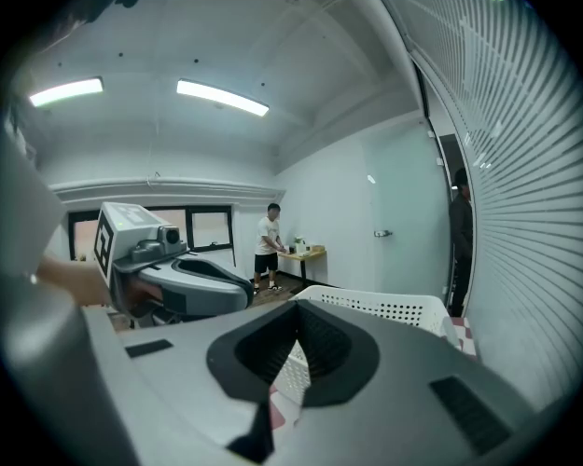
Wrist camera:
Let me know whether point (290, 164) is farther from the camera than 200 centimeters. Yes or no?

Yes

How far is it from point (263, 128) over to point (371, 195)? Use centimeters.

257.4 centimeters

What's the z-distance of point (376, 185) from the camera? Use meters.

1.608 meters

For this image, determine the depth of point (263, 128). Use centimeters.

256.9 centimeters

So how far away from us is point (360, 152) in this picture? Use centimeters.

170.3 centimeters

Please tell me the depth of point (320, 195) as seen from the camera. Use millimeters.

2357 millimeters

